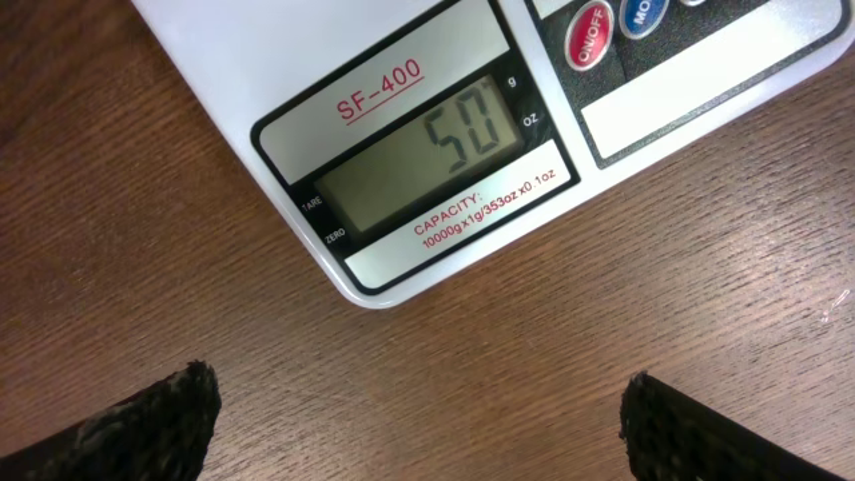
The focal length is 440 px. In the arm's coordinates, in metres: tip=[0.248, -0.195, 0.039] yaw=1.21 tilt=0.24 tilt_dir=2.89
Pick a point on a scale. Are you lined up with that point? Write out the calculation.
Scale: pixel (295, 54)
Where the gripper would land: (430, 312)
Offset right in the picture: about -0.031 m
Offset up in the picture: about 0.075 m
Picture right, in the arm's axes = (cos(yaw), sin(yaw)) = (cos(1.21), sin(1.21)) = (0.353, 0.936)
Picture up, in the arm's axes = (-sin(yaw), cos(yaw)) = (-0.936, 0.353)
Move = offset right * picture right + offset up * picture up = -0.031 * (0.353, 0.936) + 0.075 * (-0.936, 0.353) = (-0.081, -0.003) m
Goal = tip + move = (0.248, -0.195) + (-0.081, -0.003) = (0.167, -0.198) m
Distance to move = sqrt((-0.081)^2 + (-0.003)^2) = 0.081 m
Lined up (within 0.02 m)? 0.081 >= 0.02, so no
